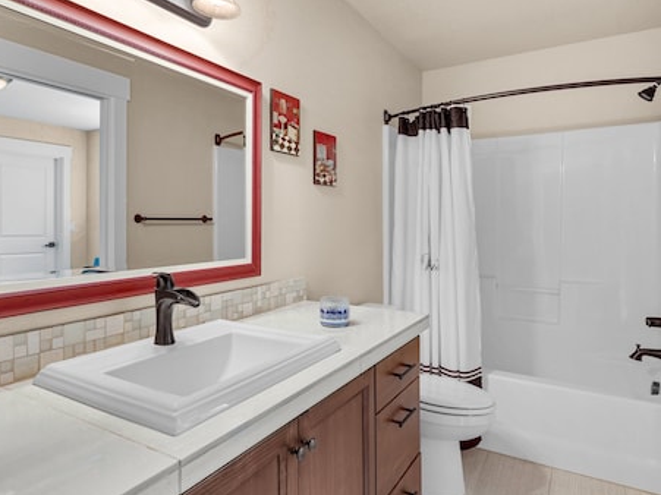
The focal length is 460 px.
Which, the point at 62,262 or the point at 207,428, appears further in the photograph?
the point at 62,262

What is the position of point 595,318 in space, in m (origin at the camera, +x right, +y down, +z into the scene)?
(1.70, 0.45, 3.06)

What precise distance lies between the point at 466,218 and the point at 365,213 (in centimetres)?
57

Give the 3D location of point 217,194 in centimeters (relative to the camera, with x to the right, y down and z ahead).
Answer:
(-42, -20, 165)

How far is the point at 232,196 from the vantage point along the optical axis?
171 cm

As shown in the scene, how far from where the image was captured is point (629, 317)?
117 inches

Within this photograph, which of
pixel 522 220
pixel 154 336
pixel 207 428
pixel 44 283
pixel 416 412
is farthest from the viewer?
pixel 522 220

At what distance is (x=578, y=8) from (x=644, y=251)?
150 centimetres

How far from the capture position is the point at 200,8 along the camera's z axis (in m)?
1.42

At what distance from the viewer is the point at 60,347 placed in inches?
44.6

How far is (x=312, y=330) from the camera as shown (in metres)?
1.54

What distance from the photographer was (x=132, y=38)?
128cm

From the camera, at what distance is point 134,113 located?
134 cm

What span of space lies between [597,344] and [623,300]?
33cm

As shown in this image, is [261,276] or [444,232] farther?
[444,232]

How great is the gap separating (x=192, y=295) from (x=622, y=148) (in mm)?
2853

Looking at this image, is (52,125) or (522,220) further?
(522,220)

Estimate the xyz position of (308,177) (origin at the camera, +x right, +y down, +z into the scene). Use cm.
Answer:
(-11, -33, 216)

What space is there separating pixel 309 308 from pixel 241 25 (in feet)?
3.77

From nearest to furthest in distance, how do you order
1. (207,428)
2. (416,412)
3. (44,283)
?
(207,428), (44,283), (416,412)

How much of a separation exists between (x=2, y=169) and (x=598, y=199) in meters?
3.15

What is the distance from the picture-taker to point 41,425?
817 mm

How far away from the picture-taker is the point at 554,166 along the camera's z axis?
3.10 meters
